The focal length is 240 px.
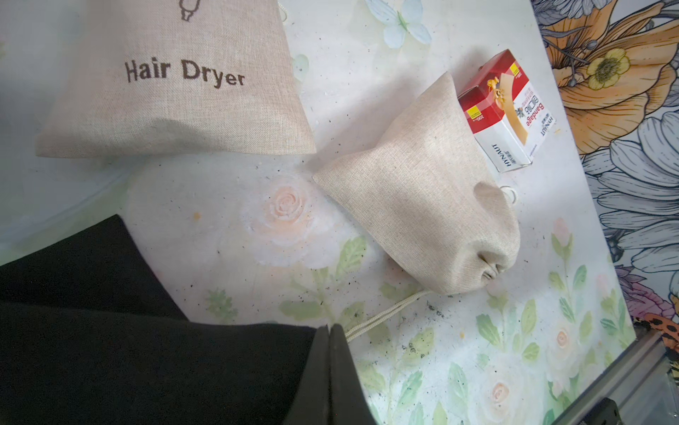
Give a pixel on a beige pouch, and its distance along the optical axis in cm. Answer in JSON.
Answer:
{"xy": [176, 80], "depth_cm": 17.3}

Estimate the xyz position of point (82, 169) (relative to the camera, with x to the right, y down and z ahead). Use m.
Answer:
(-0.216, -0.029, 0.206)

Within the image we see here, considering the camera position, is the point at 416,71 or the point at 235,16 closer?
the point at 235,16

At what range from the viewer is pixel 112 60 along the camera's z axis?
0.581 feet

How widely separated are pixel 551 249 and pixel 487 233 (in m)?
0.287

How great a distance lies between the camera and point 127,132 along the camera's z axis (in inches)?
6.77

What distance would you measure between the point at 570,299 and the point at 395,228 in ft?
1.263

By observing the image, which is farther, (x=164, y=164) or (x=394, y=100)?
(x=394, y=100)

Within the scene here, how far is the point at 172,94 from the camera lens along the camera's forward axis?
172 millimetres

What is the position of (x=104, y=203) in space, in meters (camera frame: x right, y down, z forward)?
(-0.199, -0.001, 0.207)

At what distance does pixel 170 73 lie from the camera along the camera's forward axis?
171mm

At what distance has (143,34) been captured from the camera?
0.552ft

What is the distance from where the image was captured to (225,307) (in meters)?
0.227

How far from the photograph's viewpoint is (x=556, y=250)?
15.78 inches

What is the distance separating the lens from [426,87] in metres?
0.353

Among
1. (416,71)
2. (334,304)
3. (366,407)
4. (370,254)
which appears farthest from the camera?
(416,71)

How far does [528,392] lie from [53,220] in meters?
0.578

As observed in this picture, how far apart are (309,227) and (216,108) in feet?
0.455
